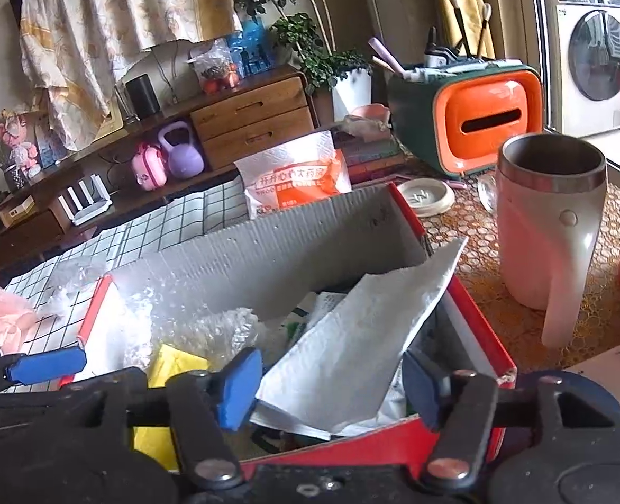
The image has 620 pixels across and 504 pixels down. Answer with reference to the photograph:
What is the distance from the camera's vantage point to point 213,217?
0.577 metres

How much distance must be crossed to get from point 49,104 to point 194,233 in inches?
62.34

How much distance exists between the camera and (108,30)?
140.6 cm

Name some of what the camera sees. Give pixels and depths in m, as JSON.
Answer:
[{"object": "orange-and-green organiser", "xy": [480, 120], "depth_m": 0.434}, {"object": "white paper towel", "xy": [363, 348], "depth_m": 0.184}, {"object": "pink-and-white mug", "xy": [548, 232], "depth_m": 0.215}]

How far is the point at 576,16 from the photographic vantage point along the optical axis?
1180 millimetres

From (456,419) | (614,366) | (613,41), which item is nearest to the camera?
(456,419)

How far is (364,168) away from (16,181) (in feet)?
6.250

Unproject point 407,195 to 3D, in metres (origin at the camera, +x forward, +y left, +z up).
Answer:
(0.483, -0.122, 0.072)

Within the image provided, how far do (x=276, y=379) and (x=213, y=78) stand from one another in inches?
66.02

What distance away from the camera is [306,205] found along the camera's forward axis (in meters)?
0.317

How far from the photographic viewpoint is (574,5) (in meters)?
1.149

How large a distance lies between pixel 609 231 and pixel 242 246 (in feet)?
1.228

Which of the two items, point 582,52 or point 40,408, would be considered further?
point 582,52

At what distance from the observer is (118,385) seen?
0.089 meters

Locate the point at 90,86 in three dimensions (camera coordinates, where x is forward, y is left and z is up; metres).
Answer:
(1.515, 1.034, 0.773)

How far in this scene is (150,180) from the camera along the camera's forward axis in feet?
5.439

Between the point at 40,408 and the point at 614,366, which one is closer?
the point at 40,408

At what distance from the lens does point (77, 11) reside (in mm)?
1340
